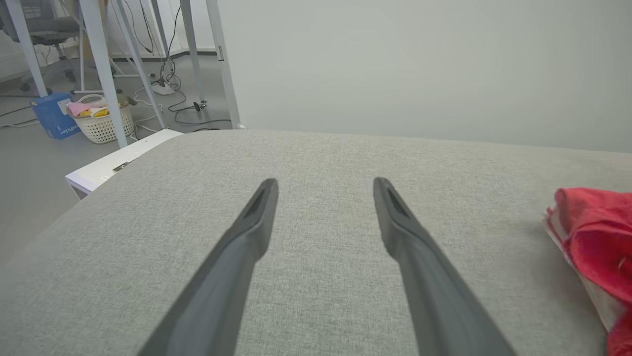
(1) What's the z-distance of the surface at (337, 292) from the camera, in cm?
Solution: 18.5
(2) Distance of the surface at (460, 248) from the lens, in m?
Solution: 0.211
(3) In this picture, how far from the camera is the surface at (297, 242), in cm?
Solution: 22.2
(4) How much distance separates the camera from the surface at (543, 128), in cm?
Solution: 55.9
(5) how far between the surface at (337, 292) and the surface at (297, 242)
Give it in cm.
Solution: 5.8
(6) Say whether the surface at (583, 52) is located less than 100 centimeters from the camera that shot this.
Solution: Yes
